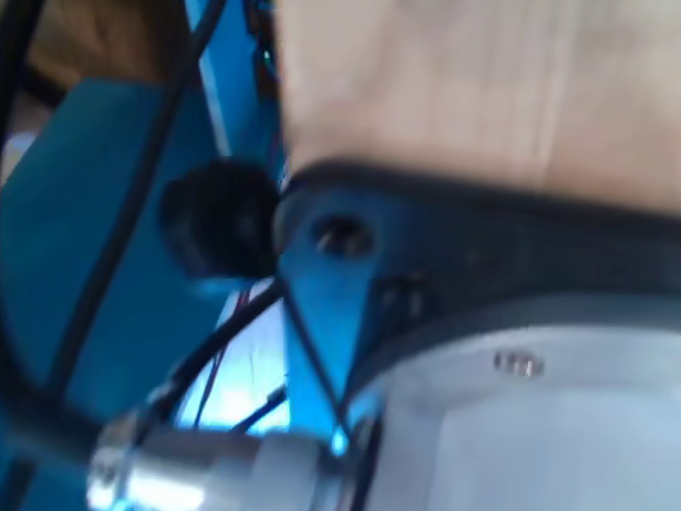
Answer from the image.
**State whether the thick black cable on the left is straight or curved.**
The cable is curved.

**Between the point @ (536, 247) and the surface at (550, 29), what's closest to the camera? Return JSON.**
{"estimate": "surface at (550, 29)"}

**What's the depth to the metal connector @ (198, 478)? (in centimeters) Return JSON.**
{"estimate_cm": 17.5}

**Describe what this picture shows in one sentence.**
A blurry close-up shows a pale grey rounded device with a shiny metal connector, a dark mounting piece, black cables and a light wooden surface, with blue surfaces behind.

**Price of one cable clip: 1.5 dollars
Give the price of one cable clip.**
1.5 dollars

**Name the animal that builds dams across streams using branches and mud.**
The beaver

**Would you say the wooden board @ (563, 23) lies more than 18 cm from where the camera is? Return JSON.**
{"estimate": false}

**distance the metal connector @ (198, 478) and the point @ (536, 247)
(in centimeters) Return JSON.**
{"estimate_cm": 7.8}

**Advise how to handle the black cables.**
Move them gently, without pulling or kinking.

